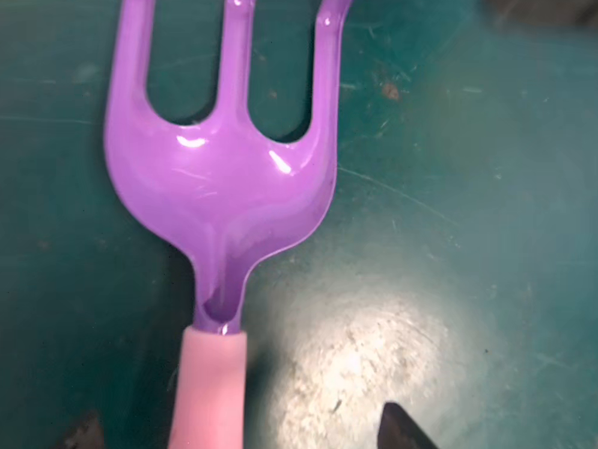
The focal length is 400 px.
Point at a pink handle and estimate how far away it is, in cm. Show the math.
Location: (208, 415)
Edges: (172, 419), (243, 421)
Apparent size = √((243 − 172)² + (421 − 419)²) = 71 px
Physical size ≈ 1.9 cm
Depth = focal length × physical size / apparent size = 400 × 1.9 / 71 = 10.7 cm
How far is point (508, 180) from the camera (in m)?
0.147
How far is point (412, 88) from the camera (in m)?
0.142
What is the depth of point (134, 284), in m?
0.114
